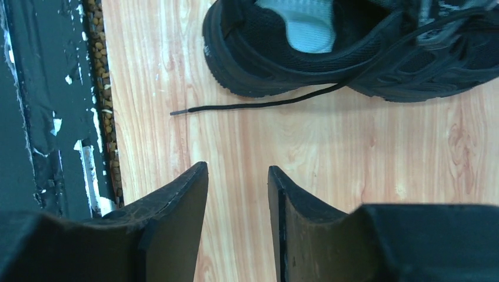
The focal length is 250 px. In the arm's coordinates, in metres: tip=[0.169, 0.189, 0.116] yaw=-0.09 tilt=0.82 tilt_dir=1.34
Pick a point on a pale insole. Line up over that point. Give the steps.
Pale insole: pixel (305, 14)
Where the gripper would land: (227, 150)
Offset right in the picture ≈ 0.056 m
Offset up in the picture ≈ 0.107 m
Picture right, in the arm's axes = (cos(yaw), sin(yaw)) = (cos(-0.09), sin(-0.09)) = (0.996, -0.090)
Picture up, in the arm's axes = (-sin(yaw), cos(yaw)) = (0.090, 0.996)
Move = offset right × picture right + offset up × picture up = 0.056 × (0.996, -0.090) + 0.107 × (0.090, 0.996) = (0.065, 0.102) m
New position = tip + move = (0.169, 0.189) + (0.065, 0.102) = (0.234, 0.291) m
Length of the move = √(0.065² + 0.102²) = 0.121 m
Lined up already (within 0.02 m)? 0.121 ≥ 0.02, so no
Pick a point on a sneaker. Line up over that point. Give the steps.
Sneaker: pixel (408, 50)
Where the gripper would land: (227, 150)
Offset right in the picture ≈ 0.116 m
Offset up in the picture ≈ 0.076 m
Picture right, in the arm's axes = (cos(yaw), sin(yaw)) = (cos(-0.09), sin(-0.09)) = (0.996, -0.090)
Picture up, in the arm's axes = (-sin(yaw), cos(yaw)) = (0.090, 0.996)
Move = offset right × picture right + offset up × picture up = 0.116 × (0.996, -0.090) + 0.076 × (0.090, 0.996) = (0.122, 0.065) m
New position = tip + move = (0.169, 0.189) + (0.122, 0.065) = (0.291, 0.254) m
Length of the move = √(0.122² + 0.065²) = 0.138 m
Lined up already (within 0.02 m)? 0.138 ≥ 0.02, so no
